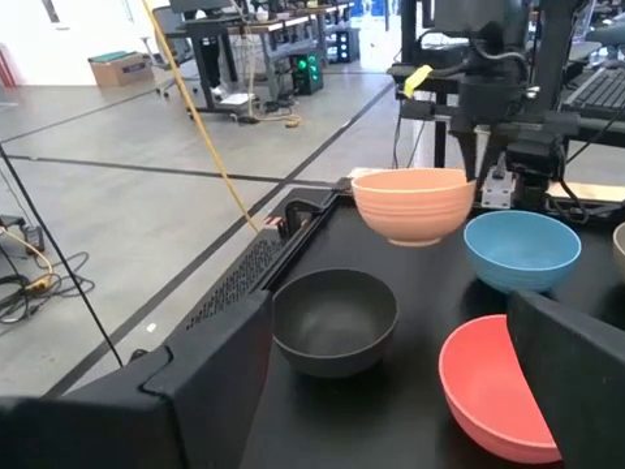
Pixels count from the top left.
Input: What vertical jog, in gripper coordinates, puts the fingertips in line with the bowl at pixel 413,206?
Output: Down: 2.5 inches.
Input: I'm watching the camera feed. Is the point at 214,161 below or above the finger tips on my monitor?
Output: Above.
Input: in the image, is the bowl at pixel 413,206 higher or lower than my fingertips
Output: Higher.
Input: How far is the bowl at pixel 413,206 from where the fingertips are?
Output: 13.4 inches.
